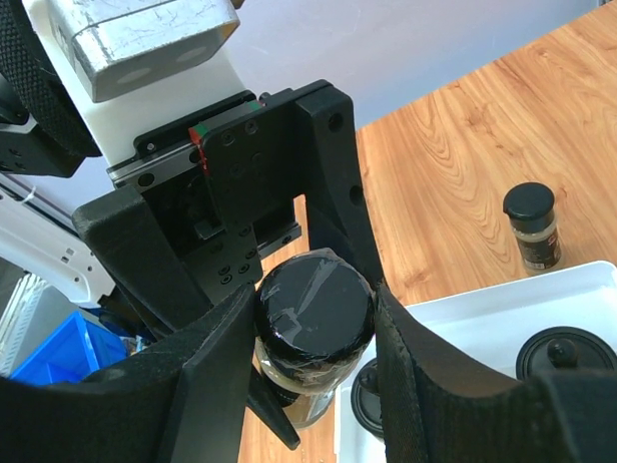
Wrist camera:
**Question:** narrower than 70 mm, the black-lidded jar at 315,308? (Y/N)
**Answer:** Y

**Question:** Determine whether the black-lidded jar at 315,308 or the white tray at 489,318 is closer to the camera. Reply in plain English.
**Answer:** The black-lidded jar, by the look of it.

